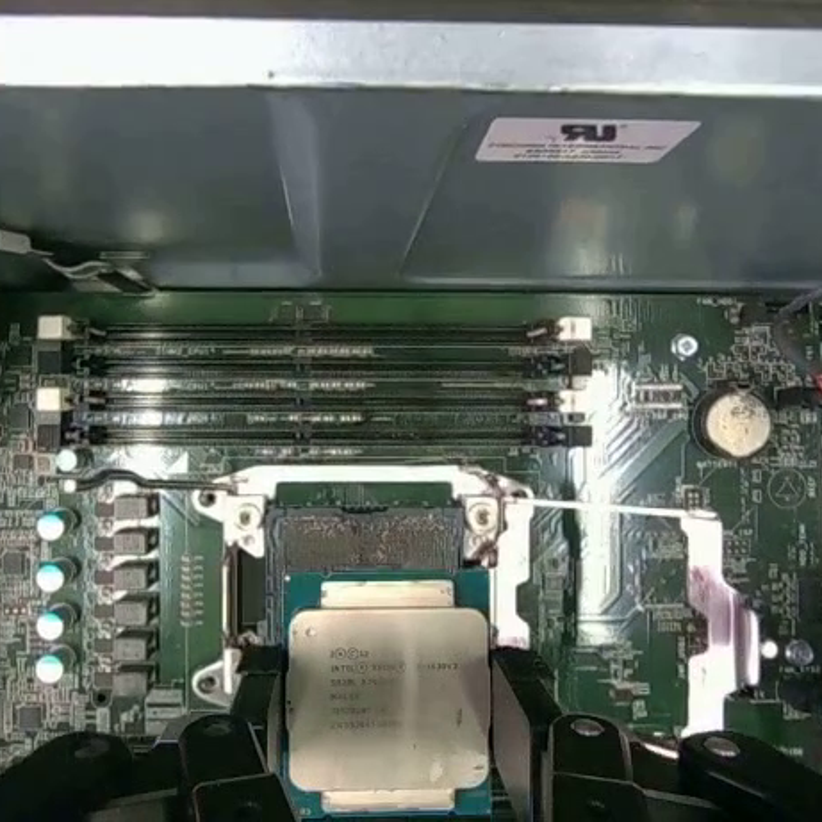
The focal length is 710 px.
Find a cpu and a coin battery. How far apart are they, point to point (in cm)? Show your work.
Cpu: at (387, 694), depth ≈ 15.0 cm
Coin battery: at (735, 421), depth ≈ 21.2 cm
Gap in the image plane ≈ 12.3 cm
Depth gap = 21.2 - 15.0 = 6.2 cm
Total distance = √(gap in the image plane² + depth gap²) = √(12.3² + 6.2²) = 13.8 cm
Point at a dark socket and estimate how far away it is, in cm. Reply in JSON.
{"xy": [366, 534], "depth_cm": 21.2}
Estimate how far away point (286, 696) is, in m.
0.150
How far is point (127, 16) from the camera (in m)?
0.067
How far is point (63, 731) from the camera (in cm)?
21.2
